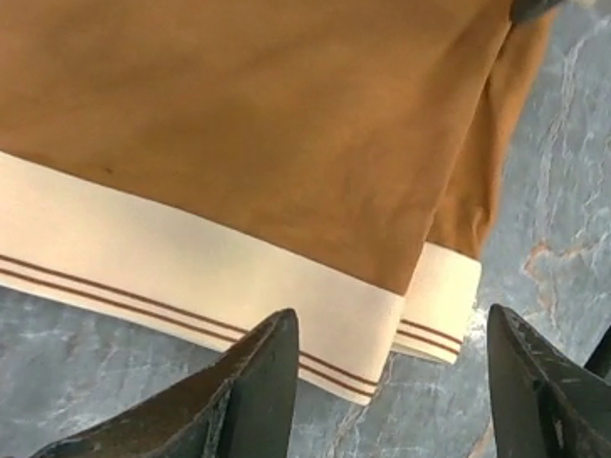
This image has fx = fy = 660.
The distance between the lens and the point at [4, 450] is 202 mm.
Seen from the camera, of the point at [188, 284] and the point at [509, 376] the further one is the point at [188, 284].
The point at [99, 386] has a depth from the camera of 207 mm.
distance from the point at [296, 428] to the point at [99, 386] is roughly 61 mm
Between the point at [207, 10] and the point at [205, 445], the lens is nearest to the point at [205, 445].
